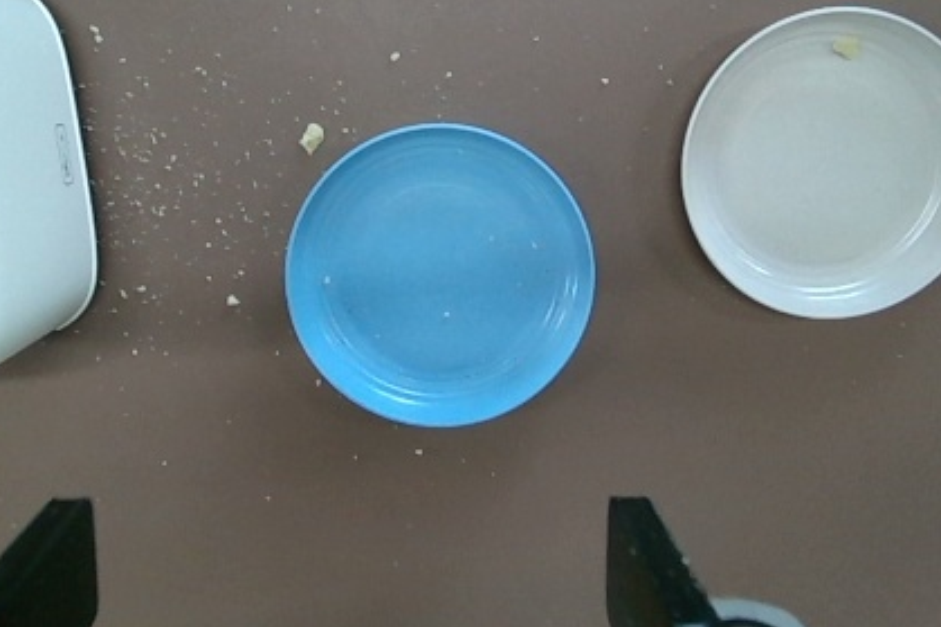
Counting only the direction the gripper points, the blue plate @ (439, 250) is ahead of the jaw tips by 407 millimeters.
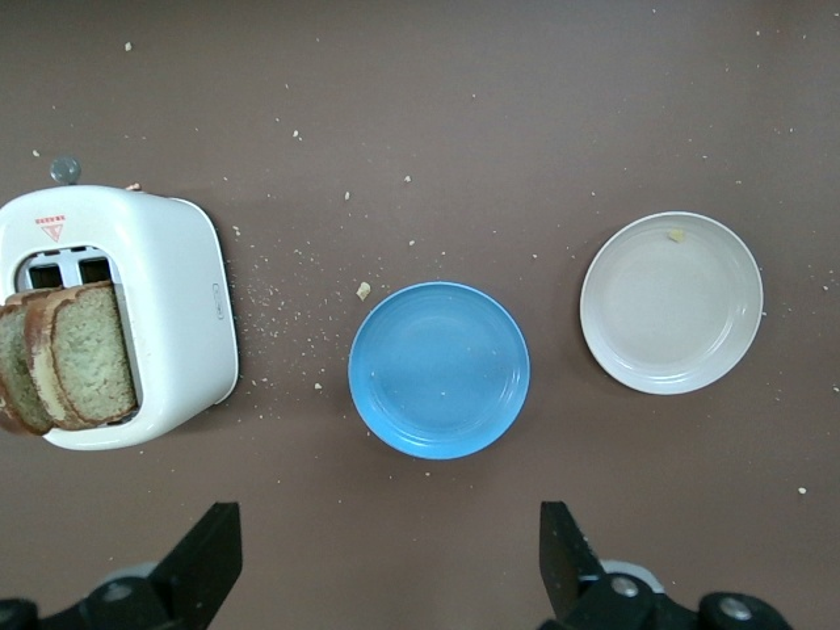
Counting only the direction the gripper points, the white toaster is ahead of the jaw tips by 251 millimeters.
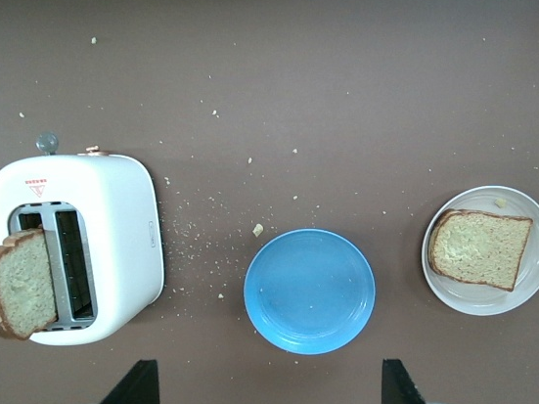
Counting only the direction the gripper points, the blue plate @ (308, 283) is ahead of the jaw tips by 418 millimeters.
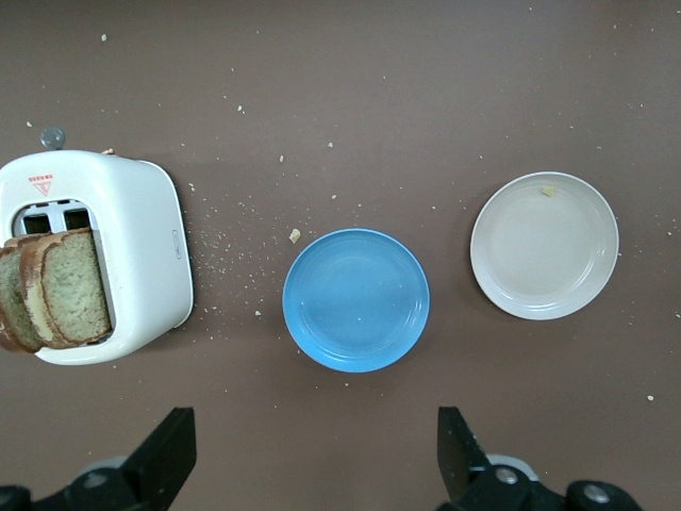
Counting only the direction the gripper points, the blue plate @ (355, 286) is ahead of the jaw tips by 405 millimeters.
